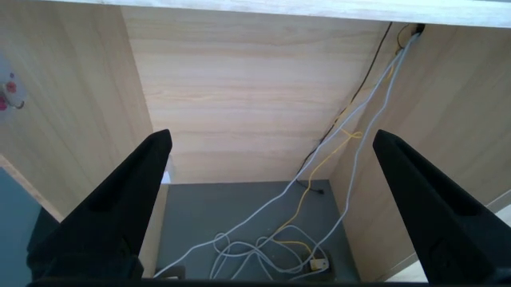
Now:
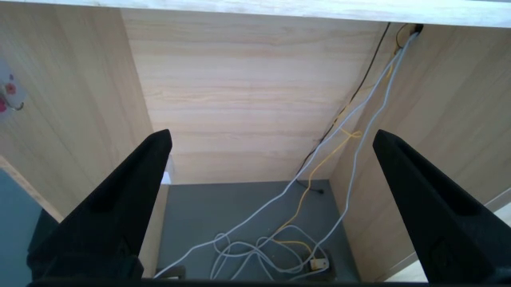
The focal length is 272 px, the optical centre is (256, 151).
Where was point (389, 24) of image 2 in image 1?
[390, 24]
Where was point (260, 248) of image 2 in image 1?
[260, 248]
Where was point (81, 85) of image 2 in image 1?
[82, 84]
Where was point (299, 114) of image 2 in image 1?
[299, 114]
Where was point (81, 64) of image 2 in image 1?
[82, 63]
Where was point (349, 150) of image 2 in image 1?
[349, 150]
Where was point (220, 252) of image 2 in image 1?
[220, 252]
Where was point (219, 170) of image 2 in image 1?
[219, 169]
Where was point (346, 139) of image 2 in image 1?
[347, 139]
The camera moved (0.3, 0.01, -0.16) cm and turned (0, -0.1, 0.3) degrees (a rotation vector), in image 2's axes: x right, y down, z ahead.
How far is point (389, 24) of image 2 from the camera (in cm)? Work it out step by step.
Match in image 1: (390, 24)
Lens distortion: small
With the camera's turn undone = (390, 24) rotated by (0, 0.1, -0.3) degrees = (390, 23)
Parallax in x = 390 − 389 = 1 px, too small to triangulate
Depth ≈ 69.8 cm
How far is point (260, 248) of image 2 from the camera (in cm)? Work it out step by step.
Match in image 1: (260, 248)
Lens distortion: small
With the camera's turn undone = (260, 248) rotated by (0, 0.1, -0.3) degrees = (261, 248)
Parallax in x = 261 − 260 = 1 px, too small to triangulate
Depth ≈ 98.7 cm
